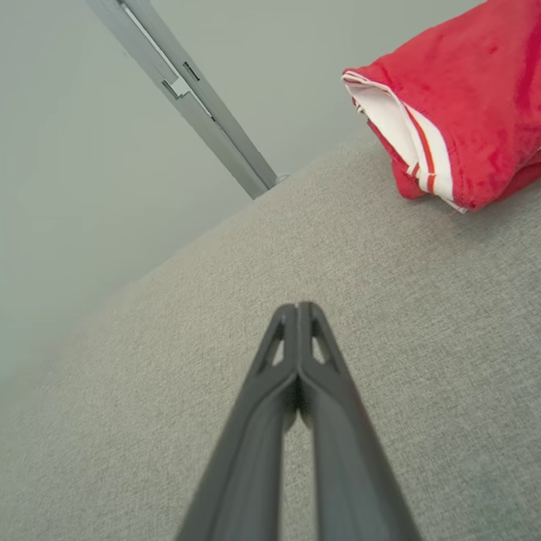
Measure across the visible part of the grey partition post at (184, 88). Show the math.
Actual size ≈ 7.1 cm
Endpoints: (170, 101), (202, 74)
Size in pixels = √((202 − 170)² + (101 − 74)²) = 42 px
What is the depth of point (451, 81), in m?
0.24
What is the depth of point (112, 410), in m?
0.32
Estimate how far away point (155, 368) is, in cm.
31.7
